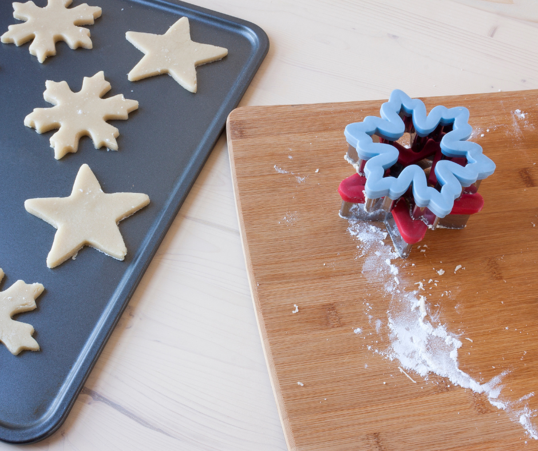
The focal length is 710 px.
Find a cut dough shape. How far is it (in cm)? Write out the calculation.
Location: (86, 218)
Edges: (28, 212), (149, 202)
Size in pixels = sqrt((149 - 28)^2 + (212 - 202)^2) = 121 px
Physical size: about 7.9 cm
Depth = focal length * physical size / size in pixels = 710 * 7.9 / 121 = 46.4 cm
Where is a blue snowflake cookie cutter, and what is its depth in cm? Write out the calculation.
Location: (414, 171)
Edges: (345, 129), (489, 175)
Size in pixels = sqrt((489 - 345)^2 + (175 - 129)^2) = 151 px
Physical size: about 9.0 cm
Depth = focal length * physical size / size in pixels = 710 * 9.0 / 151 = 42.3 cm
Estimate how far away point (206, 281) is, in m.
0.456
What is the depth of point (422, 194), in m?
0.409
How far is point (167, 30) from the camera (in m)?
0.567
